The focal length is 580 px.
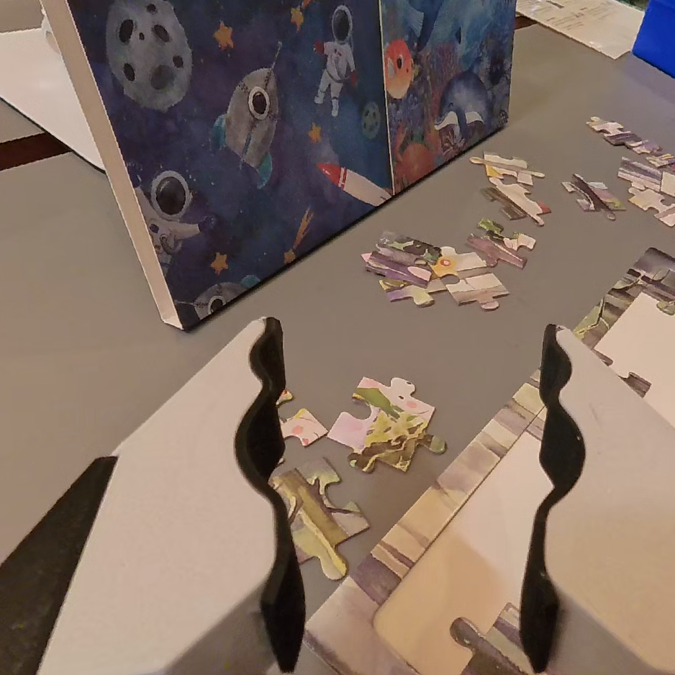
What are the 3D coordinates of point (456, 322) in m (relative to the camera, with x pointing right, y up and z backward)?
(0.058, 0.005, -0.265)

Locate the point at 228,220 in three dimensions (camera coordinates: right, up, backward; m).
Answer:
(-0.040, 0.044, -0.242)

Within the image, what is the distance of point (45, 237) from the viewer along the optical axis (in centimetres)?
27.3

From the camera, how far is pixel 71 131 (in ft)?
1.08

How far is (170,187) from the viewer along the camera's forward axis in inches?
8.54

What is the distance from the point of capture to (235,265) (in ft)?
0.82

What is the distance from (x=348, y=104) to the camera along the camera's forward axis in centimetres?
28.0

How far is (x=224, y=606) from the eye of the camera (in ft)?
0.23

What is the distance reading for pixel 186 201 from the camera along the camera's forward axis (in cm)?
22.4

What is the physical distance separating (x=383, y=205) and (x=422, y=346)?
0.357 ft

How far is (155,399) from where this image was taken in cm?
21.7

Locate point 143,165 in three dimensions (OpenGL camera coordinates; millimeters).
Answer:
(-60, 54, -207)

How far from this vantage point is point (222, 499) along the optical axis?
0.281ft
